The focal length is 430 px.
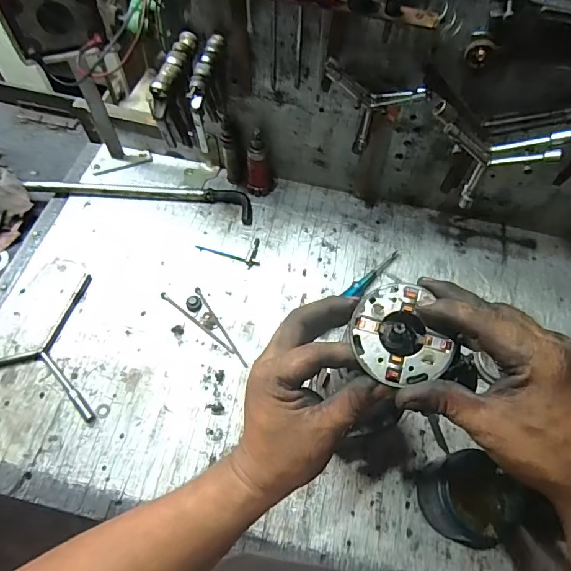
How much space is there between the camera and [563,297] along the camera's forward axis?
2.245 ft

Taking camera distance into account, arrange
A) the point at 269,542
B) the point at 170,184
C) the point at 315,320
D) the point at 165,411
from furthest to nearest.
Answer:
the point at 170,184 → the point at 165,411 → the point at 269,542 → the point at 315,320

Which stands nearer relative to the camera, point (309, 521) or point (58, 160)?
point (309, 521)

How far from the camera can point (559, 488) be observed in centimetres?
26.1

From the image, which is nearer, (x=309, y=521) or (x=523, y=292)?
(x=309, y=521)

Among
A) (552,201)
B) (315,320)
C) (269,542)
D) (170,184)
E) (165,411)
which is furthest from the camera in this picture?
(170,184)

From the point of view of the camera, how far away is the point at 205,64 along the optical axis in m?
0.54

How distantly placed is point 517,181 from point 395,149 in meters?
0.20

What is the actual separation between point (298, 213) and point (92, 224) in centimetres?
35.1

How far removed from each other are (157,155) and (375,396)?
0.67 meters

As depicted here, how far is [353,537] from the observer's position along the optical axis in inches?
21.14

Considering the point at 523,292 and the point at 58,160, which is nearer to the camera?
the point at 523,292

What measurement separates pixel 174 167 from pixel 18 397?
0.45 meters

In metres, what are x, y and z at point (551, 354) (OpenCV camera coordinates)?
(0.158, 0.041, 0.256)

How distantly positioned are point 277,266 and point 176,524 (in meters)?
0.45

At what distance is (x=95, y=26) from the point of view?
1.878ft

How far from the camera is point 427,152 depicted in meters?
0.65

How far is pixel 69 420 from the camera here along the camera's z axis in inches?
23.27

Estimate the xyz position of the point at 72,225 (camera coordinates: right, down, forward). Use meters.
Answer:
(-0.360, -0.101, 0.740)

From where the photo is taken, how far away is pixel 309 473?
12.67 inches

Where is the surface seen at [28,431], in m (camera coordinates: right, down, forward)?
(-0.337, 0.191, 0.584)

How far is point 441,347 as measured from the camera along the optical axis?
31.0 cm

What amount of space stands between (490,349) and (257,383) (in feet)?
0.53
